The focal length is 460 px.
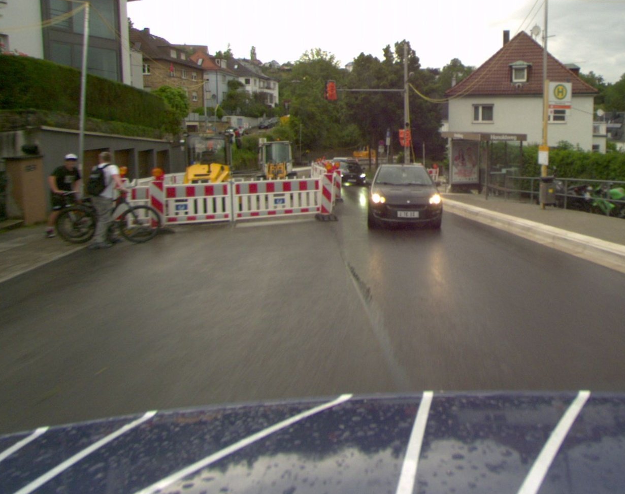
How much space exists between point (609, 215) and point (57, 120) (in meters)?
15.4

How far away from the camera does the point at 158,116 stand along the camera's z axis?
2493cm

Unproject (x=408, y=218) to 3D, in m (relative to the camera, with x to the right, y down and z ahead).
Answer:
(2.09, -0.57, 9.57)

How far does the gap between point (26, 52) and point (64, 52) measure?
659 centimetres

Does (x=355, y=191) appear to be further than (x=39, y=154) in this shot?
Yes

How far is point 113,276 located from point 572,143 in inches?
1162

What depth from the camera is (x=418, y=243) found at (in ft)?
31.1

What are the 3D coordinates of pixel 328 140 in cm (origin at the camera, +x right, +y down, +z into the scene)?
(328, -1766, 7765)

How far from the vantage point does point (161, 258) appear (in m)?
9.21

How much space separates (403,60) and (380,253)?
2472 centimetres

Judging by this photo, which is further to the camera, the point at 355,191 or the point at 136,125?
the point at 355,191

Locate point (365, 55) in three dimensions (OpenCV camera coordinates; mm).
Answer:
(3679, -13051, 30351)

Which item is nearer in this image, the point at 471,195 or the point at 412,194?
the point at 412,194

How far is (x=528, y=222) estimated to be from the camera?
1008 centimetres

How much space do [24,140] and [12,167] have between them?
1.20 m

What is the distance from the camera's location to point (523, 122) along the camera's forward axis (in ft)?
95.9

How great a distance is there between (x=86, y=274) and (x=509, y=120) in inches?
1133

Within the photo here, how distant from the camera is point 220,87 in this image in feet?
269

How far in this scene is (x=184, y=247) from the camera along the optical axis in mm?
10114

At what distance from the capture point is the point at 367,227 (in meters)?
10.5

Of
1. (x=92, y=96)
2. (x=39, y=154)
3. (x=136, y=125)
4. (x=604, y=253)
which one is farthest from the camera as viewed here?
(x=136, y=125)

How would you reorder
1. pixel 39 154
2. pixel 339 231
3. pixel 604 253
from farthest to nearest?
pixel 39 154 → pixel 339 231 → pixel 604 253

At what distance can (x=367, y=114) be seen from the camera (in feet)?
111
